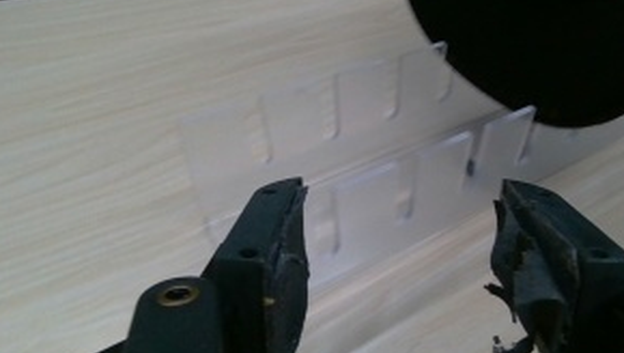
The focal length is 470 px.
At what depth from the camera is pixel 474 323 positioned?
208mm

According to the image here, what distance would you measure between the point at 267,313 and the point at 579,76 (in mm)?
184

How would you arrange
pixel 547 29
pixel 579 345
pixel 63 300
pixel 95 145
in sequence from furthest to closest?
pixel 95 145
pixel 63 300
pixel 547 29
pixel 579 345

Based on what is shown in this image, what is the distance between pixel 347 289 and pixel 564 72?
0.141 meters

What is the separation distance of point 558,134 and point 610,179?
0.064m

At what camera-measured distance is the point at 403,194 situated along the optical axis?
0.650ft

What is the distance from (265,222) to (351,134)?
0.169 m

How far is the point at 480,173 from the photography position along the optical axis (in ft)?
0.724

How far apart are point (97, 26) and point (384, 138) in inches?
10.40

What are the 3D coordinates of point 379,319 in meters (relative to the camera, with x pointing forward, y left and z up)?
(0.211, -0.032, -0.066)

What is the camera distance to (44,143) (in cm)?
30.0

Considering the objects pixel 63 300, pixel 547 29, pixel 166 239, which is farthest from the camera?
pixel 166 239

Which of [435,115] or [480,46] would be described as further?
[435,115]

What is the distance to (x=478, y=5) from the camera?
0.225 meters

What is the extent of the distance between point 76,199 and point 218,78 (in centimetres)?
12.9

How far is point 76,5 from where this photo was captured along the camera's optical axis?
0.423 metres

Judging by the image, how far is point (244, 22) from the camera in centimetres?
40.4

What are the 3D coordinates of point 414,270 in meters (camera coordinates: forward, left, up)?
(0.229, -0.052, -0.047)

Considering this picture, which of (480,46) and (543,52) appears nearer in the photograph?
(543,52)

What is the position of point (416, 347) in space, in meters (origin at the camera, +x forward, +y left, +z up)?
(0.201, -0.047, -0.076)

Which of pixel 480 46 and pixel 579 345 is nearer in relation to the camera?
pixel 579 345

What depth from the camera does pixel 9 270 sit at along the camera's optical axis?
237 millimetres

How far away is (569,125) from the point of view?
7.98 inches
